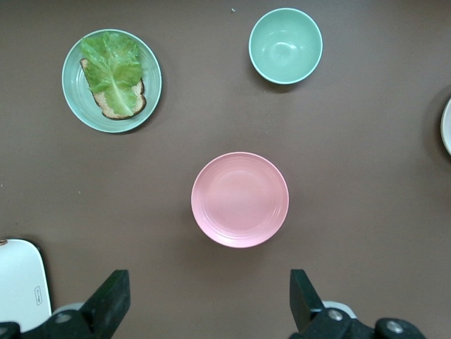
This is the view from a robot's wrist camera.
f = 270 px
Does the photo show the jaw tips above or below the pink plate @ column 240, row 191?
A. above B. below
B

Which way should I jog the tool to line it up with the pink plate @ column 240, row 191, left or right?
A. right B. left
A

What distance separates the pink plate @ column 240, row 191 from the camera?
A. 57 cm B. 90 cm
A

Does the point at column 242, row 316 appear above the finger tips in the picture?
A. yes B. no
B

